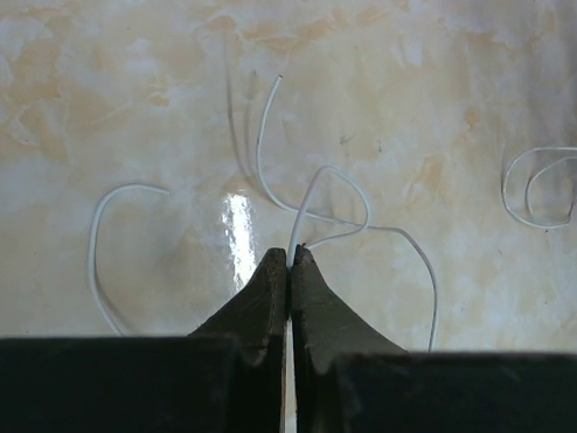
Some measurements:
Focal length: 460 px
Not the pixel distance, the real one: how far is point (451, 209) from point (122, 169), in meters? ~0.179 m
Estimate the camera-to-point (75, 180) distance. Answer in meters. ~0.166 m
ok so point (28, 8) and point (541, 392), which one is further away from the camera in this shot Point (28, 8)
